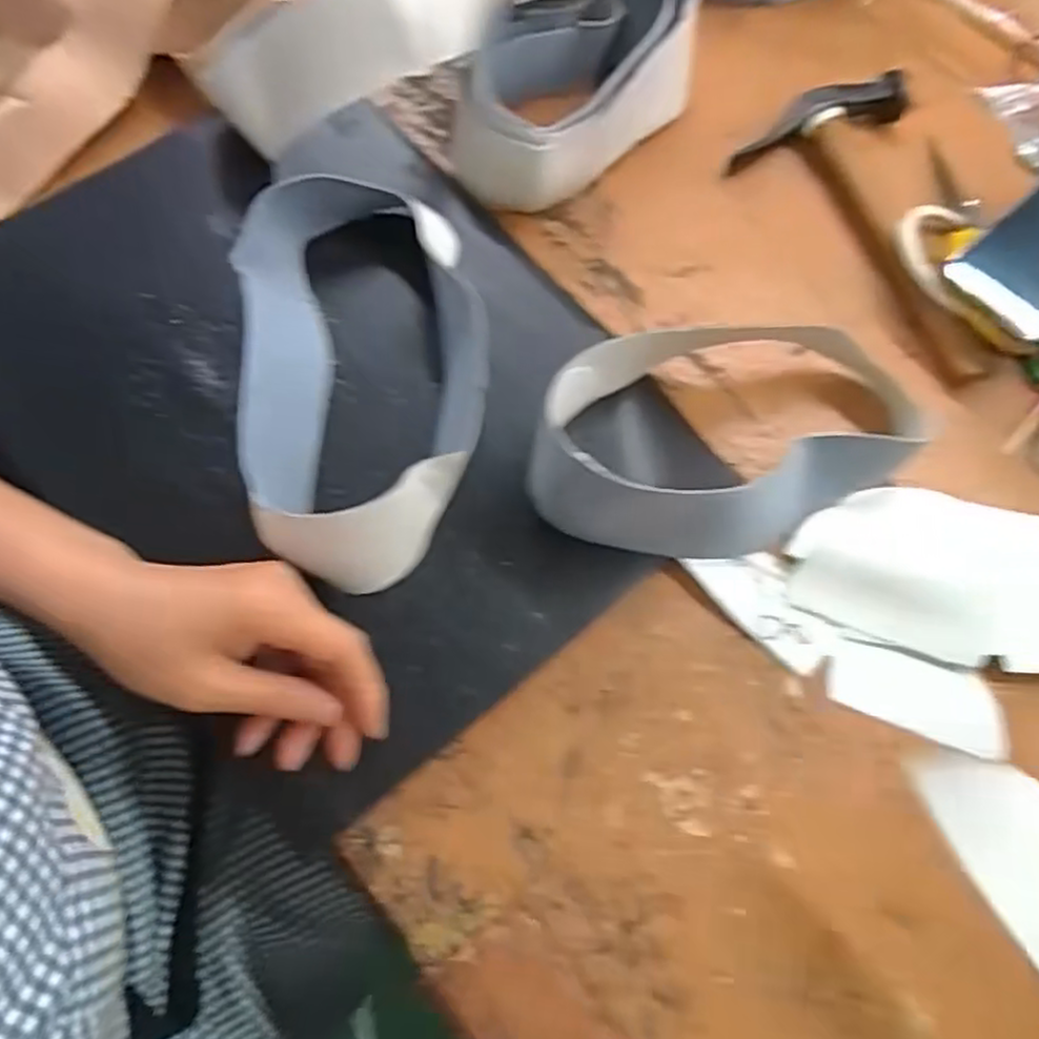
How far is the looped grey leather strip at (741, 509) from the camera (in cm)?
42.9
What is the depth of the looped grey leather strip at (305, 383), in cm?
41.3
